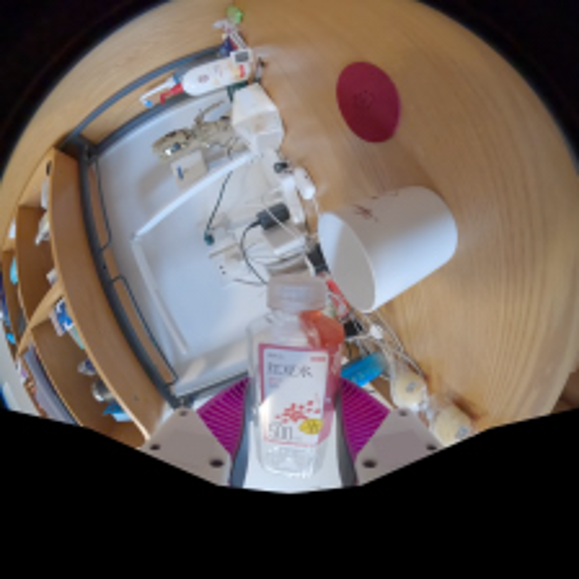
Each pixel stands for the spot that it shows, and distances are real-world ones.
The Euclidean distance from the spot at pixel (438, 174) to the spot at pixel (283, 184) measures 13.6 inches.
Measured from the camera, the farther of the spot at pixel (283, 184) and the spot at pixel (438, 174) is the spot at pixel (283, 184).
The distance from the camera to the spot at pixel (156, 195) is 19.5 inches.
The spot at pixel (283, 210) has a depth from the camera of 18.3 inches.
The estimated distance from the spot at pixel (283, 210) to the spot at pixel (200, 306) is 12.7 inches.
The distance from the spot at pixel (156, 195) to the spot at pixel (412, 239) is 24.2 inches.
